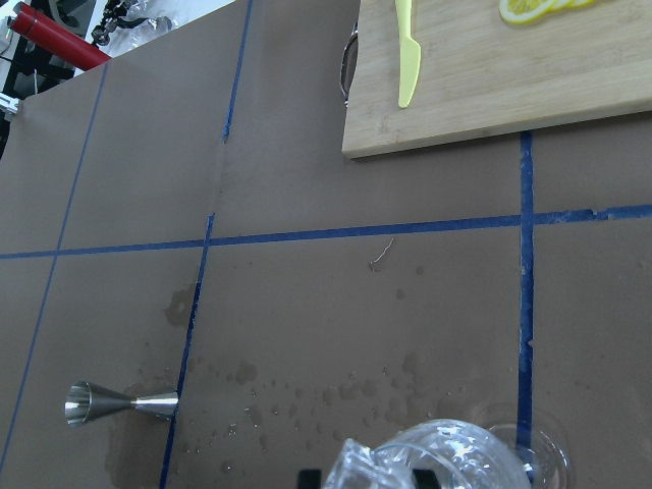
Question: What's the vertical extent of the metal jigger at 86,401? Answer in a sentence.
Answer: It stands 11.5 cm high.

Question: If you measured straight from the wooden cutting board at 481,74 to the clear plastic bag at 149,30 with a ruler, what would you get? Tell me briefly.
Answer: About 89.3 cm, straight-line.

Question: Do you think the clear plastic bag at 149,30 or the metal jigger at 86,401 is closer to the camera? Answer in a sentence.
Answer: It looks like the metal jigger is nearer.

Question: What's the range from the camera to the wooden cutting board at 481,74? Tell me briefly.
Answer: Maybe 44.2 cm.

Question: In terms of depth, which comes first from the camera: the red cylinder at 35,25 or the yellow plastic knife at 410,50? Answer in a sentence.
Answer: Pretty sure it's the yellow plastic knife.

